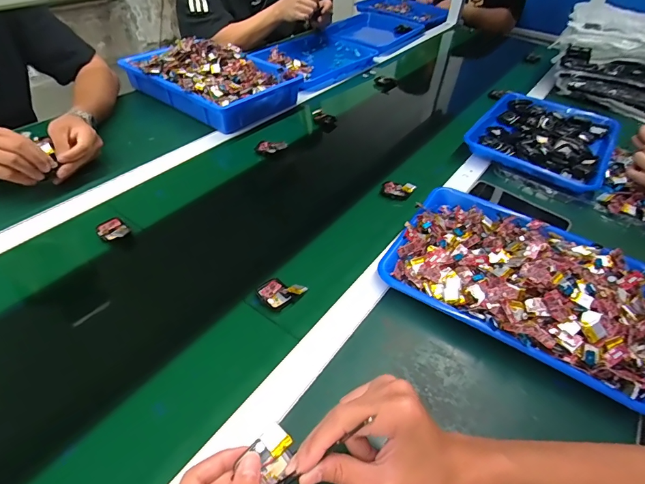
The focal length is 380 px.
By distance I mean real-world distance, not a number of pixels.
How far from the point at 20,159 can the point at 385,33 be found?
4.100 feet

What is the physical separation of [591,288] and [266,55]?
91.0 cm

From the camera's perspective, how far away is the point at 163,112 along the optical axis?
84.2 centimetres

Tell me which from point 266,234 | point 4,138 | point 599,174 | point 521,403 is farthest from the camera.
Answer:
point 266,234

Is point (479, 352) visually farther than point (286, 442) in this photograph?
Yes

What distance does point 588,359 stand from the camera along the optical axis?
0.410 metres

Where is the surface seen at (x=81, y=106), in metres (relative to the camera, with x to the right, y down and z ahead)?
(-0.450, -0.253, 0.716)

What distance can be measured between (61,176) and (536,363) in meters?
0.706

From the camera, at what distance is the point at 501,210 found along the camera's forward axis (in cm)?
59.1

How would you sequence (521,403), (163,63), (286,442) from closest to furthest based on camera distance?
1. (286,442)
2. (521,403)
3. (163,63)

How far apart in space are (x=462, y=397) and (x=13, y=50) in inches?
37.84

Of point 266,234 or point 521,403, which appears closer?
point 521,403

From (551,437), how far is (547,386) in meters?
0.050

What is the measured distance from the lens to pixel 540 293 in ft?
1.474

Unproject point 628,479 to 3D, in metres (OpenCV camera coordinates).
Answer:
(0.246, 0.191, 0.308)

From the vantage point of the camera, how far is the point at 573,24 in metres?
0.964

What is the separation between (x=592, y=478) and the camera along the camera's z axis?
0.305m

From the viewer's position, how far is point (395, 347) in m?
0.458

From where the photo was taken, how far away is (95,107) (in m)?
0.735

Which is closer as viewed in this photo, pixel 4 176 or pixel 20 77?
pixel 4 176

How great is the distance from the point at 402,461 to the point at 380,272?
25.1 centimetres

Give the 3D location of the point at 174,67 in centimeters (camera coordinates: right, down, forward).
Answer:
(-31.6, -37.3, 82.1)

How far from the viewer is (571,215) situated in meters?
0.684
